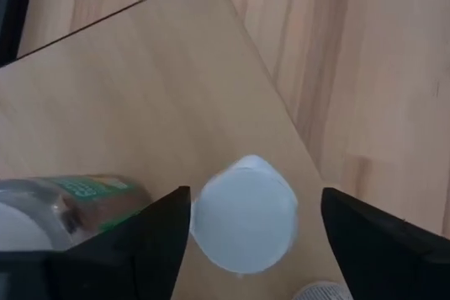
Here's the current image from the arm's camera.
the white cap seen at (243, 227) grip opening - 4.0 cm
